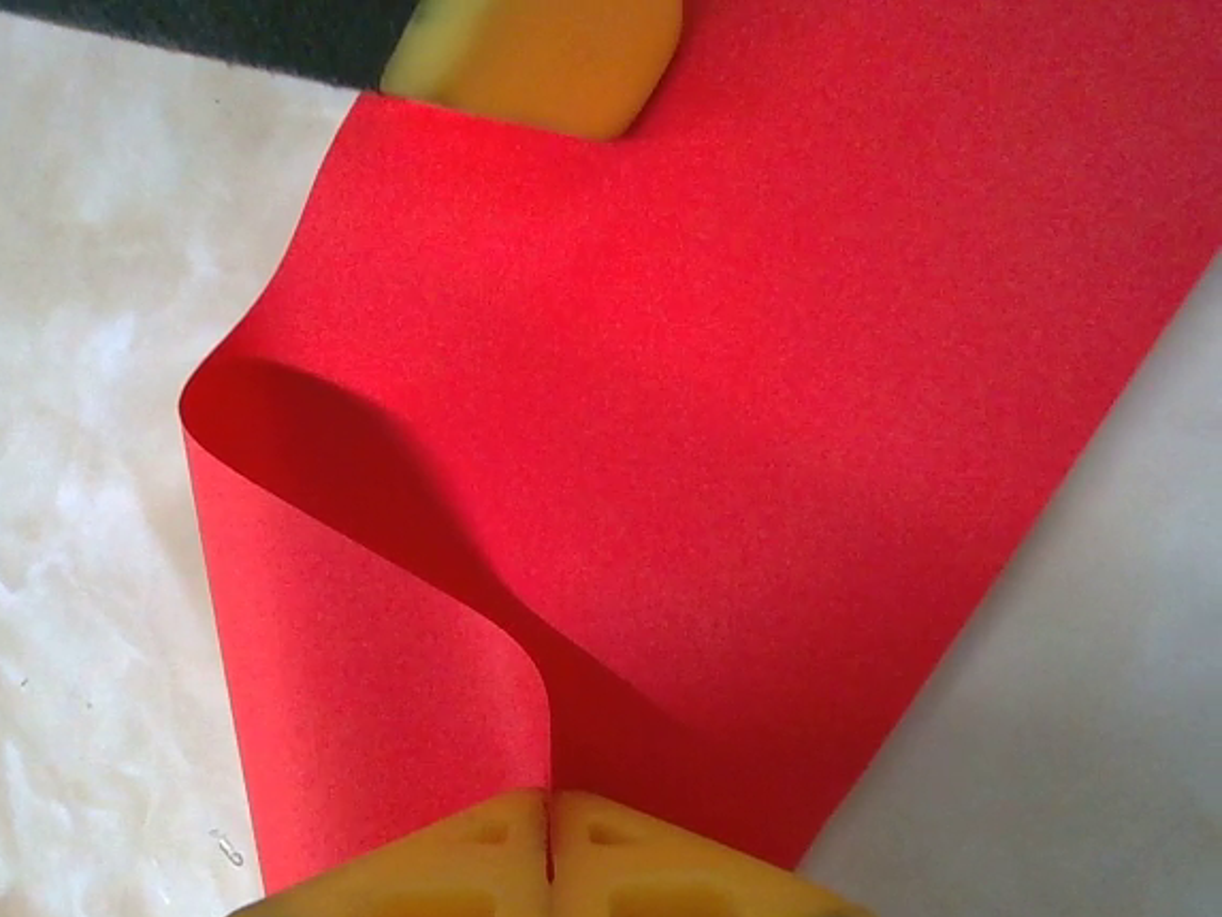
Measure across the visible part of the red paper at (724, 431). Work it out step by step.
Actual size ≈ 11.5 cm
Edges: (192, 458), (1104, 412)
Apparent size = sqrt((1104 - 192)^2 + (458 - 412)^2) = 913 px
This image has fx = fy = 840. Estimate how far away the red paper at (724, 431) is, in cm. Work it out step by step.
Depth = focal length * actual size / apparent size = 840 * 11.5 / 913 = 10.6 cm
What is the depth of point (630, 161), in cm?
9.7
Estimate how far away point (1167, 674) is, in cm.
7.6
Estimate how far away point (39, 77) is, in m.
0.145
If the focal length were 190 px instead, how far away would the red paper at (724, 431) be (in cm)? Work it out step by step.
Depth = focal length * actual size / apparent size = 190 * 11.5 / 913 = 2.4 cm
